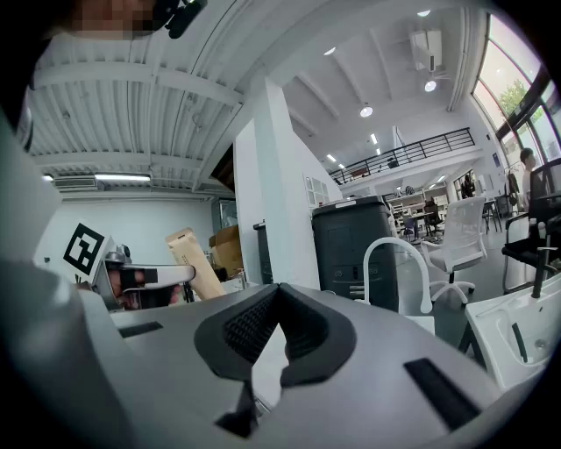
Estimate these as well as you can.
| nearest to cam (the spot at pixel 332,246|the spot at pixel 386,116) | the spot at pixel 332,246 |
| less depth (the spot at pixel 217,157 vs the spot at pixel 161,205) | the spot at pixel 217,157 |
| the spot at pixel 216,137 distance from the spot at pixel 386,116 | 6.3 meters |
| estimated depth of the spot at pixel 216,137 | 1.7 meters |
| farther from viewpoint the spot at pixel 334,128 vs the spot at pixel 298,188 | the spot at pixel 334,128 |
